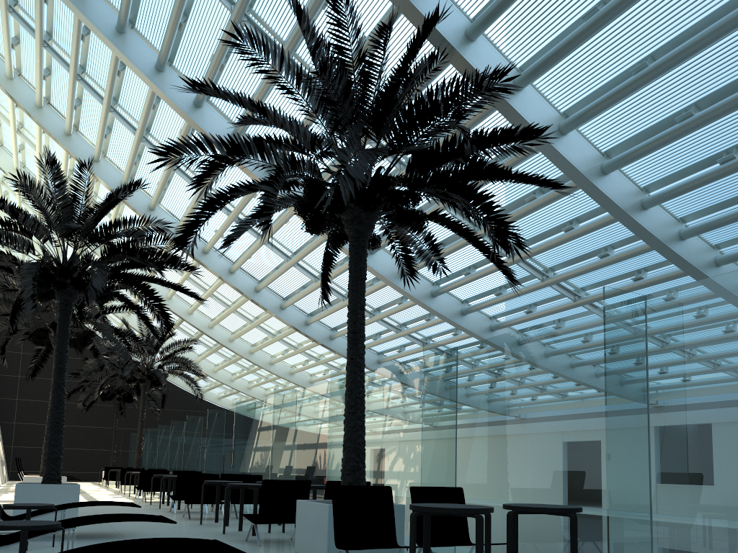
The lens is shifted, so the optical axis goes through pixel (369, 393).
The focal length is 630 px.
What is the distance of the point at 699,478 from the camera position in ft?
16.3

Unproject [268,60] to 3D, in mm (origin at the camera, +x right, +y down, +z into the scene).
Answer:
(-1122, -3721, 7011)

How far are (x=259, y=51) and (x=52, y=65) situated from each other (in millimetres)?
12039

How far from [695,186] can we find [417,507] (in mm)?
7315

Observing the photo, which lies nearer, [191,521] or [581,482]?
[581,482]

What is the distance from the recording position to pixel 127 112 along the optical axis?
15477 mm

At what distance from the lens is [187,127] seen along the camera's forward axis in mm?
13872

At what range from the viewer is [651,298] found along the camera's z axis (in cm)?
551

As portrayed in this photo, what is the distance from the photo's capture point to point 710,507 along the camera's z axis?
192 inches

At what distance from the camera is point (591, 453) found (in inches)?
235

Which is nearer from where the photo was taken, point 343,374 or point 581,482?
point 581,482

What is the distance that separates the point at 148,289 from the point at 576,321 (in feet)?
28.5

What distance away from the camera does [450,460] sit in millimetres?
7850

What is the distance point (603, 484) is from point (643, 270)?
309 inches

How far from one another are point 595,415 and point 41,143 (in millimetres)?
19688

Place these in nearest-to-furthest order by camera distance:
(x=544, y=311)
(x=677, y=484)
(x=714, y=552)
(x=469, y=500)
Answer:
(x=714, y=552) → (x=677, y=484) → (x=469, y=500) → (x=544, y=311)

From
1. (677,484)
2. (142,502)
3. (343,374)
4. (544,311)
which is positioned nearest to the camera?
(677,484)

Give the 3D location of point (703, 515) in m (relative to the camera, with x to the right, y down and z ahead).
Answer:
(2.62, 0.95, 4.91)

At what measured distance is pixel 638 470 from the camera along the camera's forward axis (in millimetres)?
5310

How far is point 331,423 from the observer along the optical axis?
1025 cm

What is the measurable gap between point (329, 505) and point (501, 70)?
5083 mm

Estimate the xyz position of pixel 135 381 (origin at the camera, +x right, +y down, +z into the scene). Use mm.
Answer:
(-9422, -486, 25315)

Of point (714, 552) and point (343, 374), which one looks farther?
point (343, 374)
